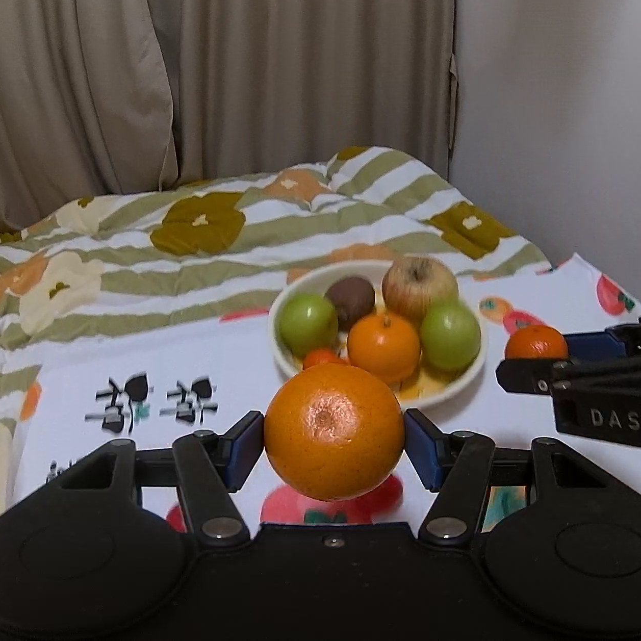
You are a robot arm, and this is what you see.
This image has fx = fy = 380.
depth of the apple at column 451, row 331 (cm): 29.2
depth of the kiwi (cm): 35.6
depth of the large orange at column 332, row 425 (cm): 13.1
the large orange at column 332, row 425 width across (cm): 5.3
dist the large orange at column 332, row 425 to the kiwi at column 352, row 297 (cm): 23.5
